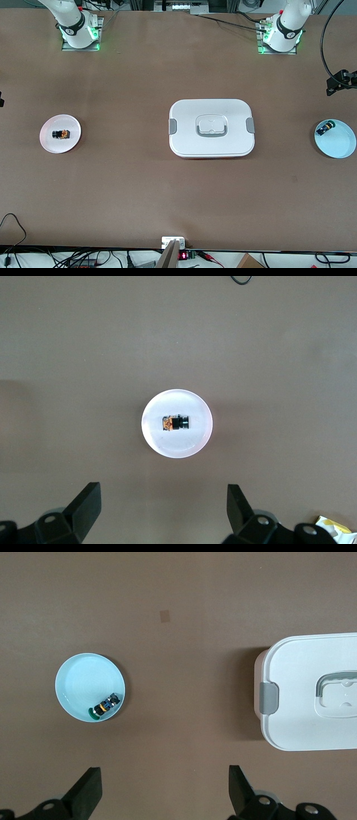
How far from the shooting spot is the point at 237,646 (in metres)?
0.564

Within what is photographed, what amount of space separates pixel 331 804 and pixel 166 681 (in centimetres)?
61.5

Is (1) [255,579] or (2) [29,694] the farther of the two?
(2) [29,694]

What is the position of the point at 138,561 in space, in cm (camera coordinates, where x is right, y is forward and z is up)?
(-10.3, 52.9, 31.4)

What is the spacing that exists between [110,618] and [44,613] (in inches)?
6.74

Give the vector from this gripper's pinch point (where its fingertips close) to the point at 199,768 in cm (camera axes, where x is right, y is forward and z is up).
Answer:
(6.6, 45.9, -16.9)

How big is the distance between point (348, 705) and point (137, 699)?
483 millimetres

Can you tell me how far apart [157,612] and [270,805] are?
20.61 inches

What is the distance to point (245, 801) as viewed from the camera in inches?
4.44

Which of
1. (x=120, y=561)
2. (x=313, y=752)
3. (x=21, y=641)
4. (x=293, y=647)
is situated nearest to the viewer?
(x=293, y=647)

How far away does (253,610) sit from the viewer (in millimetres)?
548

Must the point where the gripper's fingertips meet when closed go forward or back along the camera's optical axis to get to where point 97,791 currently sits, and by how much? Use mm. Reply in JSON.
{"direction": "back", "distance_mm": 21}

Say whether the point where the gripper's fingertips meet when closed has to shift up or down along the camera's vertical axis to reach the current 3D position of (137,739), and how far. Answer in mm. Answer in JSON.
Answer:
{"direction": "down", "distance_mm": 83}

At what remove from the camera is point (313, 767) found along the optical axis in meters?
0.620

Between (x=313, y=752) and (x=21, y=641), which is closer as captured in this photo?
(x=21, y=641)

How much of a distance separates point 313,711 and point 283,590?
0.312 meters

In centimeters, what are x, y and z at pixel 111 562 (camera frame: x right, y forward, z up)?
(-16.9, 53.0, 31.0)

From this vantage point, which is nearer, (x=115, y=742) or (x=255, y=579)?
(x=255, y=579)

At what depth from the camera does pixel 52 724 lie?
1.980 feet

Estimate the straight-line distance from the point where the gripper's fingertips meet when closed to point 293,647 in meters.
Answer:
0.364

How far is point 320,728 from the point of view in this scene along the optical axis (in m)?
0.439

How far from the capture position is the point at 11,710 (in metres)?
0.597

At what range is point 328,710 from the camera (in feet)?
1.428

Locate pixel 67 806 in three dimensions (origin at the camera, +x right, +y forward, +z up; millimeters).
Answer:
(-58, 110, -60)

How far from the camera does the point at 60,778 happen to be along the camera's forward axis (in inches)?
24.87

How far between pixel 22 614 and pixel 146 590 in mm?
328

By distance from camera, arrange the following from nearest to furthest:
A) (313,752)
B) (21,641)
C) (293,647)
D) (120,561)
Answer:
1. (293,647)
2. (120,561)
3. (21,641)
4. (313,752)
